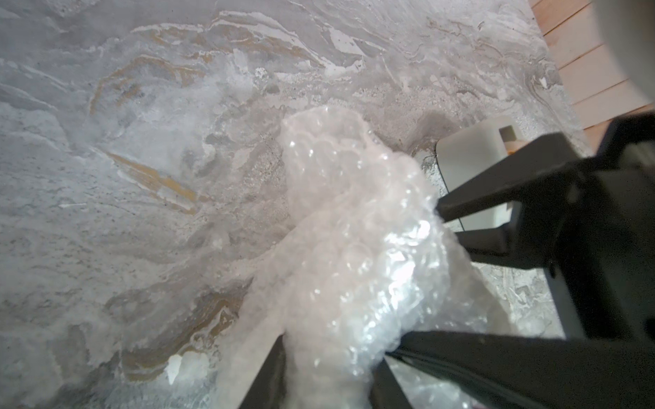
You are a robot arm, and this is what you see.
For my depth test, please say which of the grey tape dispenser at (x=469, y=159) and point (x=547, y=102) is the farther object. -> Point (x=547, y=102)
Point (x=547, y=102) is how far from the grey tape dispenser at (x=469, y=159)? -> Approximately 27.6cm
Out of point (x=129, y=272) and point (x=437, y=37), which one is the farther away? -> Point (x=437, y=37)
In three-dimensional space, how far apart are point (x=570, y=91) and point (x=178, y=255)? -> Approximately 66.3cm
Which is closer: point (x=220, y=216), point (x=570, y=91)? -> Point (x=220, y=216)
